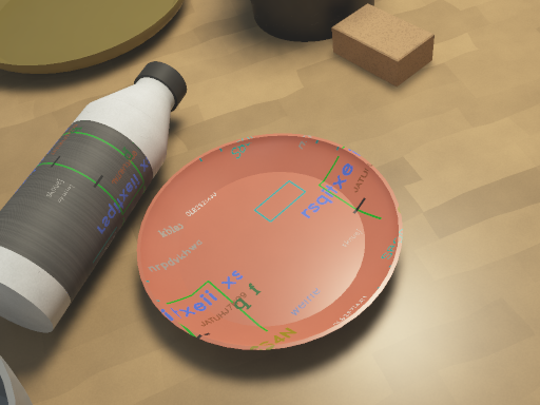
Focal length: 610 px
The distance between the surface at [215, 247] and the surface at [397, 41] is 7 in.
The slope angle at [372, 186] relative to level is 41°.
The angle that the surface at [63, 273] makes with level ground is 75°.
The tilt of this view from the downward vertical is 40°.
